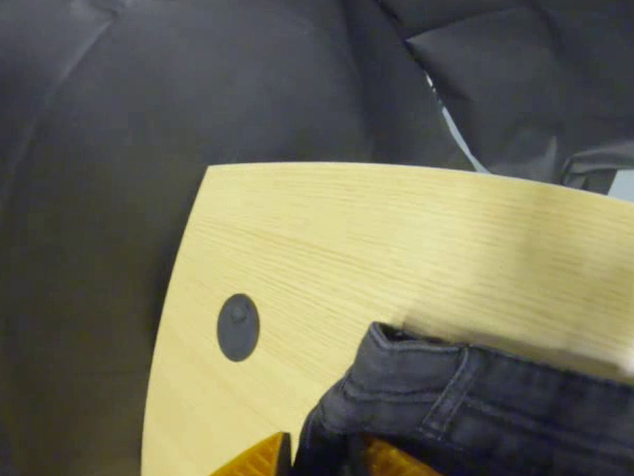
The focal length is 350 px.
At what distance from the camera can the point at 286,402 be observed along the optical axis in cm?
19.3

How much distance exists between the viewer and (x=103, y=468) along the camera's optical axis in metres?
0.267

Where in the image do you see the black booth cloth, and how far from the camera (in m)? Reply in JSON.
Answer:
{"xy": [82, 183], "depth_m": 0.262}

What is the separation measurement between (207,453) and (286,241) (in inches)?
8.66

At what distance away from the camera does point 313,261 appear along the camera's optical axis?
217mm

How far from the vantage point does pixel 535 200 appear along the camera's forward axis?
13.7 cm

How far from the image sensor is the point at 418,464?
0.089 meters

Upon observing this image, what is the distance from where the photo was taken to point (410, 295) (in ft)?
0.539

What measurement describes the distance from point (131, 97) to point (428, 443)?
0.386 m

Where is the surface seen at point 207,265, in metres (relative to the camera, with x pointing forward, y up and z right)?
(0.303, -0.027, -0.101)

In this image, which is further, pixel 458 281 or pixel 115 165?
pixel 115 165

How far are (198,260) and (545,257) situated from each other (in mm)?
290

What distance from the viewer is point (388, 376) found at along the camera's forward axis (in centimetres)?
13.3

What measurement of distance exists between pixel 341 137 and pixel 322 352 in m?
0.323

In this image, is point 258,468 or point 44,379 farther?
point 44,379

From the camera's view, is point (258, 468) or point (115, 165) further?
point (115, 165)

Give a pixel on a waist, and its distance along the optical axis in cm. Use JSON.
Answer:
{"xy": [538, 417], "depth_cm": 9.1}

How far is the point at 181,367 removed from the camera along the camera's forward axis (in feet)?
0.955

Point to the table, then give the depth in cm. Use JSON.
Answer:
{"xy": [429, 236], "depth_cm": 16.9}

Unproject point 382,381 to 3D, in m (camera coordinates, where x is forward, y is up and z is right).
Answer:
(0.134, -0.070, 0.029)
